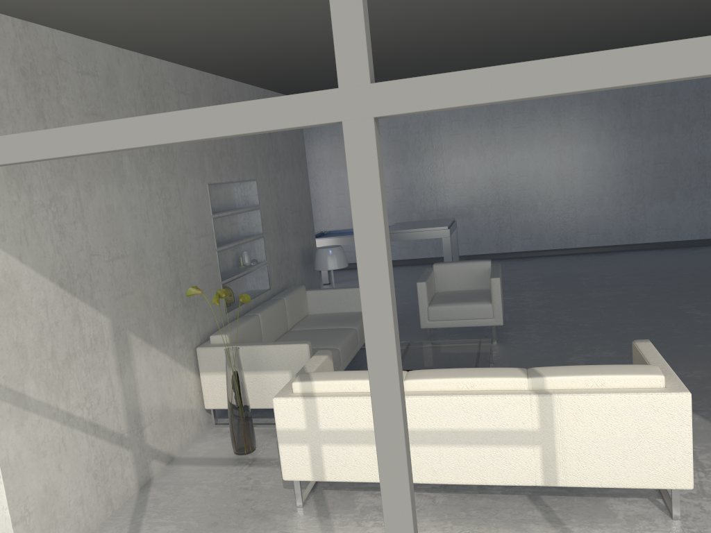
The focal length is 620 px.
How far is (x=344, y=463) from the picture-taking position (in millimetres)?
3003

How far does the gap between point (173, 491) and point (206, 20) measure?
8.38ft

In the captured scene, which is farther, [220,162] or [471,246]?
[471,246]

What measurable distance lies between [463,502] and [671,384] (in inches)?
43.7

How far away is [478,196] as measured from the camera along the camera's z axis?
9.97 meters

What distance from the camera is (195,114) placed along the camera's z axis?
99 cm

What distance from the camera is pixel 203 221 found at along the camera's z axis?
4.44 meters

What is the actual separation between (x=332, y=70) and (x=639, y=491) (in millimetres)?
3805

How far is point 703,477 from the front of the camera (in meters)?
3.01

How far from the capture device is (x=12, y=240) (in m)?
2.72

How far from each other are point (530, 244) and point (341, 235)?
3.24 m

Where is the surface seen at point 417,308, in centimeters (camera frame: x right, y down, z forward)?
(73, 49, 723)

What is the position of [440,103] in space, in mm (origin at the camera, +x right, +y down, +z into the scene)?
(124, -237, 895)

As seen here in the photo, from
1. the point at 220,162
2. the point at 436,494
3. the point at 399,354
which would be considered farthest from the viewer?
the point at 220,162

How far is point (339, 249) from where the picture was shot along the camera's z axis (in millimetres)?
6186

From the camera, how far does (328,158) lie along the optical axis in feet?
34.3

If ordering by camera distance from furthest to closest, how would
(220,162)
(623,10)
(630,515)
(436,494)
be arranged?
1. (220,162)
2. (623,10)
3. (436,494)
4. (630,515)

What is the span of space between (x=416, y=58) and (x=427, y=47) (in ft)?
1.41

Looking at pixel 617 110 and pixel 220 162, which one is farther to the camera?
pixel 617 110

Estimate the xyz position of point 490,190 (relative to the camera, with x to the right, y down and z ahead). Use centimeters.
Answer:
(217, -122, 991)

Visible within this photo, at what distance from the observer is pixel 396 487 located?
3.33 feet

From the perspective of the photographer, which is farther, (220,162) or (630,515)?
(220,162)

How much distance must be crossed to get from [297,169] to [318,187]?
4071 mm
